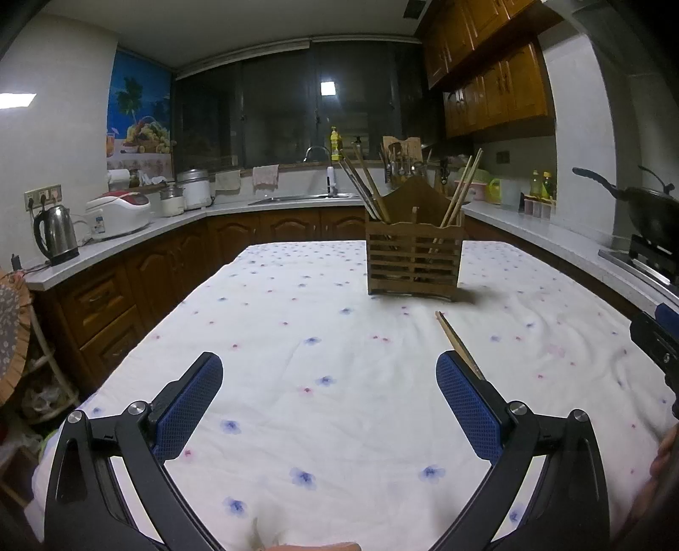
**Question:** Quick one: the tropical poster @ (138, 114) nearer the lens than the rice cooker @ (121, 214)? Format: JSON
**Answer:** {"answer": false}

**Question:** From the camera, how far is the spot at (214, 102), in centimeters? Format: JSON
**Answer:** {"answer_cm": 181.0}

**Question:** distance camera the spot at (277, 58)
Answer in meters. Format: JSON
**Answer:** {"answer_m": 1.647}

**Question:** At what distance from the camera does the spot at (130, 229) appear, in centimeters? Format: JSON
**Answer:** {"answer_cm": 94.2}

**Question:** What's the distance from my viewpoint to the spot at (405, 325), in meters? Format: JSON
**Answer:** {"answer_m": 0.318}

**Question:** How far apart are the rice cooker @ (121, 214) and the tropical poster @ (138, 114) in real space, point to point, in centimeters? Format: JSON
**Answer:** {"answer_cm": 124.4}

